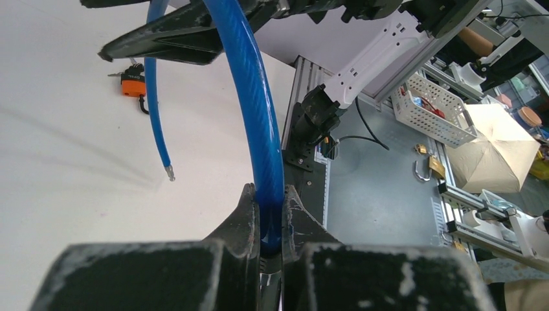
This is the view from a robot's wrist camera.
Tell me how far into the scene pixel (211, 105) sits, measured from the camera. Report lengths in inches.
24.5 inches
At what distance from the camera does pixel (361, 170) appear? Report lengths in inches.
28.4 inches
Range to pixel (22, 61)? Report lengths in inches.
19.3 inches
